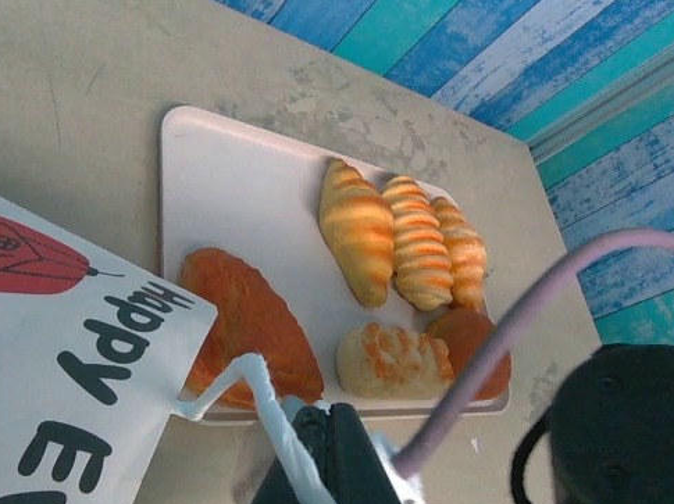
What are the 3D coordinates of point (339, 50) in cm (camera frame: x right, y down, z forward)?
(0.3, -26.0, 69.7)

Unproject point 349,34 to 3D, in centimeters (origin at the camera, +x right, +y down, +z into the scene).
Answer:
(1.5, -27.3, 67.5)

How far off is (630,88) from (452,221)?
0.47m

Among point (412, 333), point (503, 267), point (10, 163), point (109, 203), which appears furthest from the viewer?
point (503, 267)

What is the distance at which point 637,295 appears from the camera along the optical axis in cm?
81.8

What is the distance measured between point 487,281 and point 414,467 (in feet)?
1.78

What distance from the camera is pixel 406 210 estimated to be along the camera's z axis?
559mm

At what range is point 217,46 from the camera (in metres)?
0.54

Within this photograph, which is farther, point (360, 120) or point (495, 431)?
point (360, 120)

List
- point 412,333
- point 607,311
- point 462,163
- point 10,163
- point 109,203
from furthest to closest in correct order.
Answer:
point 607,311, point 462,163, point 412,333, point 109,203, point 10,163

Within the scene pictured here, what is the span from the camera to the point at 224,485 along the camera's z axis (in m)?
0.36

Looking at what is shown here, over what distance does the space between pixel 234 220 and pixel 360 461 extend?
0.40 metres

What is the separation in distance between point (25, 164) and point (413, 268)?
34.4 centimetres

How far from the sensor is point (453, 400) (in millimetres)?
154

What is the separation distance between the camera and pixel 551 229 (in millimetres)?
847

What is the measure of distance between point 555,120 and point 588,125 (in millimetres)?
54

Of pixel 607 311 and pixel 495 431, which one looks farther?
pixel 607 311

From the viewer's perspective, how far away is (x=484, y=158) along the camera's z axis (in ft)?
2.65

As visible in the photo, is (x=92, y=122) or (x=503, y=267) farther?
(x=503, y=267)

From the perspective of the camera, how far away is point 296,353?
1.270ft

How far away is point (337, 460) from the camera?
0.07m

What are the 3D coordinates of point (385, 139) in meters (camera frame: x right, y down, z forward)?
(0.059, -0.137, 0.662)

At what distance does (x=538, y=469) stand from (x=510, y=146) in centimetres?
51.5
